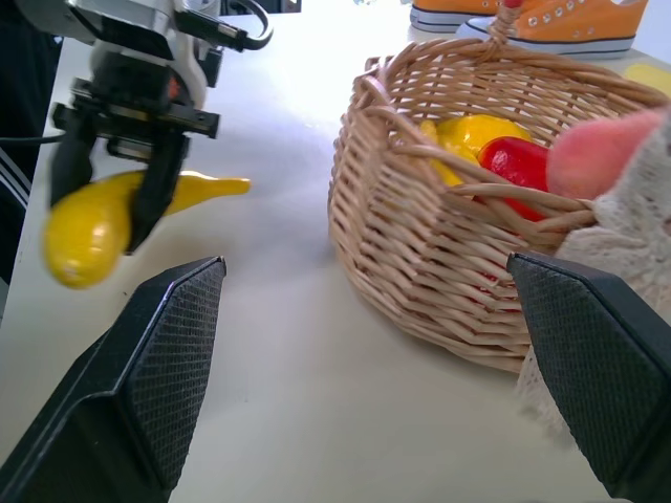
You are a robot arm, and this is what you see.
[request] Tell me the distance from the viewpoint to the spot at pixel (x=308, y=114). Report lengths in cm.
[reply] 42.4
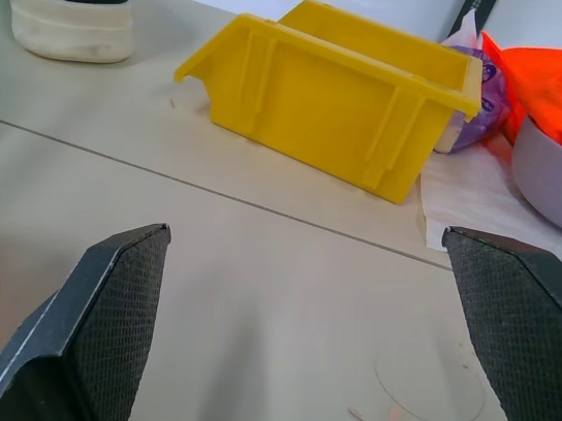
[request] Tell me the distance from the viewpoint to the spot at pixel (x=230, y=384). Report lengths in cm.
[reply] 15.0
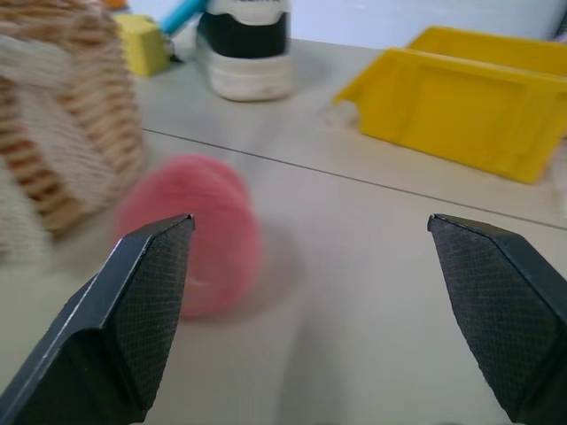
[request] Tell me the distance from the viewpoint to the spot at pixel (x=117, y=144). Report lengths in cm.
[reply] 22.7
